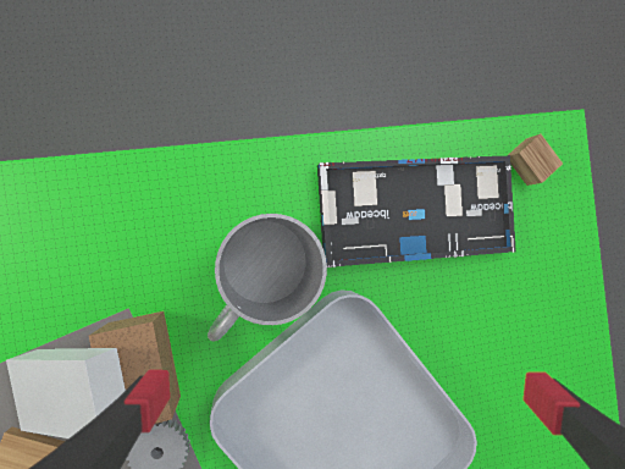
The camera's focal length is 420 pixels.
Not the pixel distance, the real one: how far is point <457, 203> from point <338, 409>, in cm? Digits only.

25.0

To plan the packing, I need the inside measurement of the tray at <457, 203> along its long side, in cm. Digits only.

19.6

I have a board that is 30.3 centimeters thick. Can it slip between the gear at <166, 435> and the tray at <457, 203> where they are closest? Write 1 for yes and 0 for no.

0

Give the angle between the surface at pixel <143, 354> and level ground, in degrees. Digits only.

0

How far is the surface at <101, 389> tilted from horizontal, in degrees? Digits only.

51

